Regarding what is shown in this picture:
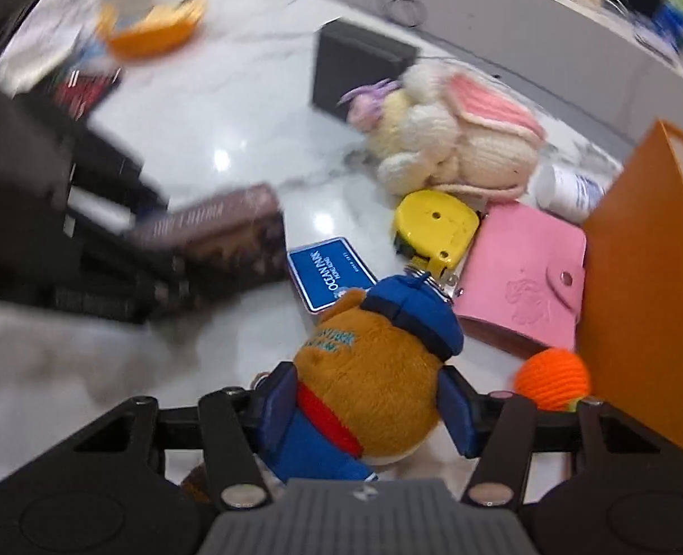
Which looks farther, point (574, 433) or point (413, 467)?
point (413, 467)

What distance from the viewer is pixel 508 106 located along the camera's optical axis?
0.228 metres

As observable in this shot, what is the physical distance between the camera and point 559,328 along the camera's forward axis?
0.689 ft

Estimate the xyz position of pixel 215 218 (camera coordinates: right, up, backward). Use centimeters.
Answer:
(-5.7, 2.7, -18.5)

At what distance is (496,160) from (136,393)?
24.1 centimetres

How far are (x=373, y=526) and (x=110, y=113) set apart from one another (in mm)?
383

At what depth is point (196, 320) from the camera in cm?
21.9

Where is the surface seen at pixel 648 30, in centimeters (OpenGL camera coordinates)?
(97.4, 80.3, -90.6)

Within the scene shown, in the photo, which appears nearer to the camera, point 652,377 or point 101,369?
point 652,377

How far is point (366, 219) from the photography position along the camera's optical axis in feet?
0.872

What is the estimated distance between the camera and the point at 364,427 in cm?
11.7

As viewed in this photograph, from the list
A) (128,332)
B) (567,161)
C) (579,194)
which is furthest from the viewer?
(567,161)

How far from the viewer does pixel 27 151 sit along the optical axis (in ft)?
0.436

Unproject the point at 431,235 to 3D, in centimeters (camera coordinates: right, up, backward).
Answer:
(5.2, 2.5, -24.0)

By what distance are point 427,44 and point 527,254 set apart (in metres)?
0.302

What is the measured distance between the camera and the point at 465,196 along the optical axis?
0.265 meters

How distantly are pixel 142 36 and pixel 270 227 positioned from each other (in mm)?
315

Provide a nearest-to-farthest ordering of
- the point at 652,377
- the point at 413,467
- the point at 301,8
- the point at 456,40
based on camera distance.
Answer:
the point at 652,377 < the point at 413,467 < the point at 301,8 < the point at 456,40

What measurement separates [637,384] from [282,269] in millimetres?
186

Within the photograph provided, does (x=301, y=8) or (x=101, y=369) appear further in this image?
(x=301, y=8)

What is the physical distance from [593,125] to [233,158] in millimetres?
1206

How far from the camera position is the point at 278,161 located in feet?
0.947

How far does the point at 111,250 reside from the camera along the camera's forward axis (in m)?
0.145
